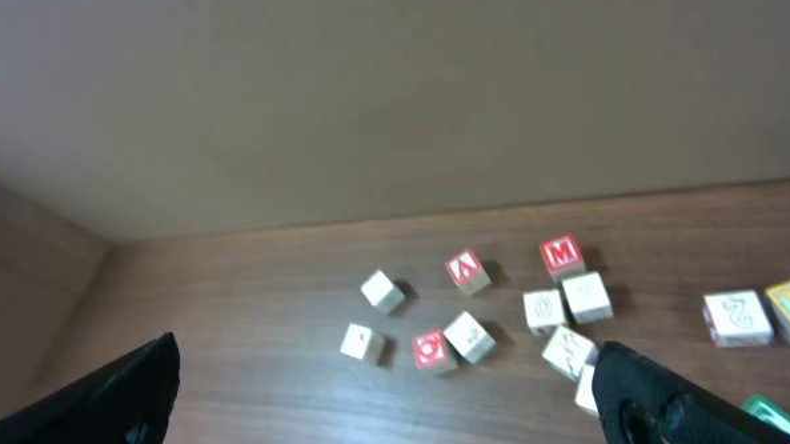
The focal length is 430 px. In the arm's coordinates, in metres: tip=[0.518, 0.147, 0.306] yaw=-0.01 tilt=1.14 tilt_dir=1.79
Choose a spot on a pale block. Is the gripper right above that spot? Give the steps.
Pale block: at (734, 316)
Where the gripper would land: below the picture
Error right in the picture ≈ 0.134 m
Error up in the picture ≈ 0.094 m
Picture right, in the arm's axes = (cos(yaw), sin(yaw)) = (cos(-0.01), sin(-0.01)) = (1.000, -0.010)
Picture up, in the arm's axes = (-sin(yaw), cos(yaw)) = (0.010, 1.000)
Move = error right × picture right + error up × picture up = 0.134 × (1.000, -0.010) + 0.094 × (0.010, 1.000) = (0.135, 0.093) m
Target = tip + move = (0.518, 0.147) + (0.135, 0.093) = (0.653, 0.240) m
Length of the move = √(0.135² + 0.093²) = 0.164 m
Lined up (within 0.02 m)? 0.164 ≥ 0.02, so no
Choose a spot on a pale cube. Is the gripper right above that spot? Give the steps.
Pale cube: at (586, 298)
Where the gripper would land: below the picture
Error right in the picture ≈ 0.043 m
Error up in the picture ≈ 0.128 m
Picture right, in the arm's axes = (cos(yaw), sin(yaw)) = (cos(-0.01), sin(-0.01)) = (1.000, -0.010)
Picture up, in the arm's axes = (-sin(yaw), cos(yaw)) = (0.010, 1.000)
Move = error right × picture right + error up × picture up = 0.043 × (1.000, -0.010) + 0.128 × (0.010, 1.000) = (0.044, 0.128) m
Target = tip + move = (0.518, 0.147) + (0.044, 0.128) = (0.562, 0.275) m
Length of the move = √(0.044² + 0.128²) = 0.135 m
Lined up (within 0.02 m)? 0.135 ≥ 0.02, so no
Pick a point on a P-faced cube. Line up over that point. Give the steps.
P-faced cube: at (542, 302)
Where the gripper would land: below the picture
Error right in the picture ≈ 0.008 m
Error up in the picture ≈ 0.133 m
Picture right, in the arm's axes = (cos(yaw), sin(yaw)) = (cos(-0.01), sin(-0.01)) = (1.000, -0.010)
Picture up, in the arm's axes = (-sin(yaw), cos(yaw)) = (0.010, 1.000)
Move = error right × picture right + error up × picture up = 0.008 × (1.000, -0.010) + 0.133 × (0.010, 1.000) = (0.009, 0.133) m
Target = tip + move = (0.518, 0.147) + (0.009, 0.133) = (0.527, 0.280) m
Length of the move = √(0.009² + 0.133²) = 0.133 m
Lined up before the move (within 0.02 m)? 0.133 ≥ 0.02, so no
